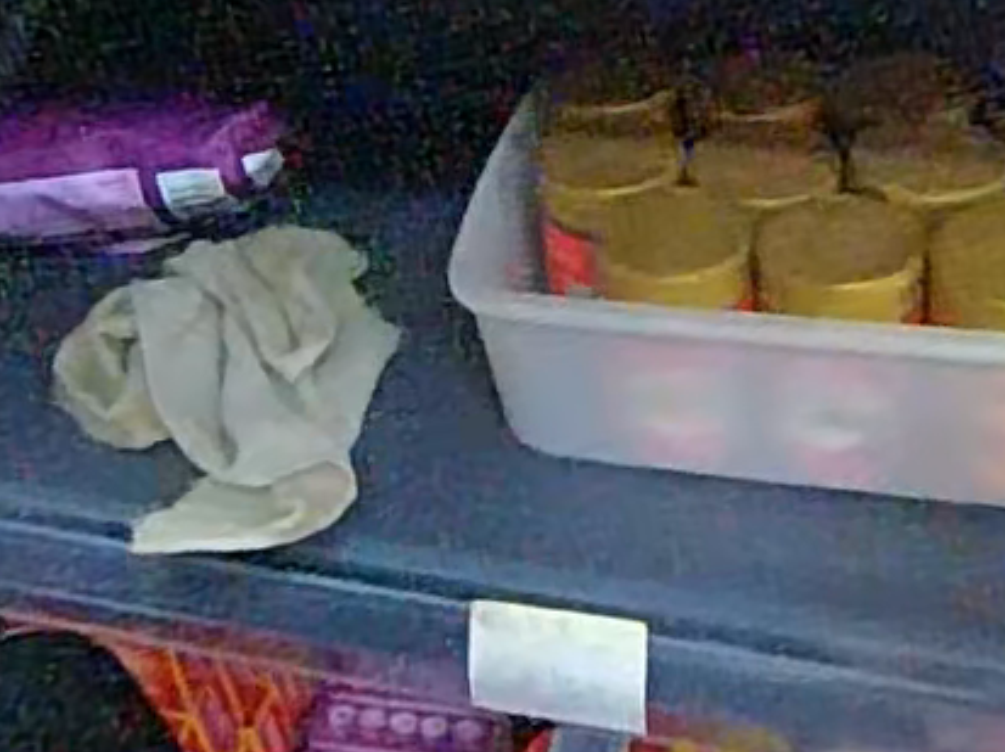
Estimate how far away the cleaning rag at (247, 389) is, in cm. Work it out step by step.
Opposite edges: (55, 353), (397, 350)
Real size ≈ 16.0 cm
Size in the image = √((397 - 55)² + (353 - 350)²) = 342 px
Focal length ≈ 1410 px
Depth = focal length · real size / size in the image = 1410 · 16.0 / 342 = 66.0 cm
